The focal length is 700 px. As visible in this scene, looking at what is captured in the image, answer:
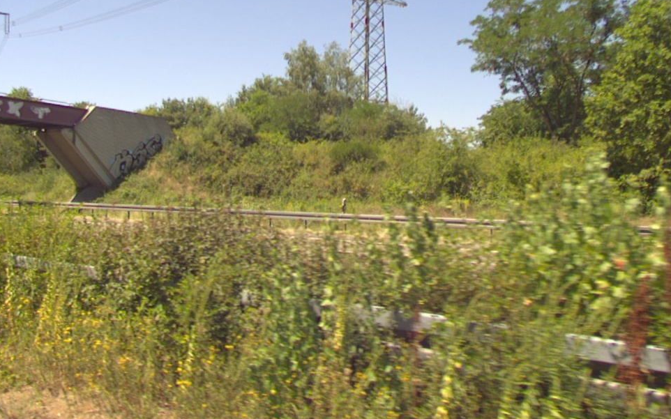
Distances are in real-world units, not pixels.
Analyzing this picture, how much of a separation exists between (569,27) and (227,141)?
2253 centimetres

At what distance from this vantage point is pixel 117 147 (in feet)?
146

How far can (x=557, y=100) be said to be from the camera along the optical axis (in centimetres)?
4484

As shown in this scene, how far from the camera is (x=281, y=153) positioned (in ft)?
160

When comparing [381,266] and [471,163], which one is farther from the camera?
[471,163]

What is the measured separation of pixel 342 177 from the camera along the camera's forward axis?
36772mm

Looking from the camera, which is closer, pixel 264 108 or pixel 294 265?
pixel 294 265

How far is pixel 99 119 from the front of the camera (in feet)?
142

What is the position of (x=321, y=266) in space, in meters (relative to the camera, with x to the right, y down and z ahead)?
(-0.29, 1.10, 14.00)

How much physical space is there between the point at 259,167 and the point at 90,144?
431 inches

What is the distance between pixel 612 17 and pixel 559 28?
354cm

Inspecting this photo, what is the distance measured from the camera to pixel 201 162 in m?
46.1

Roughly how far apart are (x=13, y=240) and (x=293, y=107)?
52.9 metres

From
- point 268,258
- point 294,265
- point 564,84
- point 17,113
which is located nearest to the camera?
point 294,265

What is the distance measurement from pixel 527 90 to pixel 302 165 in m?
15.0

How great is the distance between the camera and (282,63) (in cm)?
7334

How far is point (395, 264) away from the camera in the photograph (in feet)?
49.5

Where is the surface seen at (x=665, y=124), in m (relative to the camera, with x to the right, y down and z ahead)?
(12.22, -3.11, 26.85)

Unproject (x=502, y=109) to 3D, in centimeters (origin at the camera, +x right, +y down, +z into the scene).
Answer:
(1417, -831, 6025)

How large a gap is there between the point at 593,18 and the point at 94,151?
31.4 m

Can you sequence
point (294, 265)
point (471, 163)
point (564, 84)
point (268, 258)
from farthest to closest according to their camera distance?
1. point (564, 84)
2. point (471, 163)
3. point (268, 258)
4. point (294, 265)

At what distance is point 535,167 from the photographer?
32.1m

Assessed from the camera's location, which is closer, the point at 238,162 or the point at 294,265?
the point at 294,265
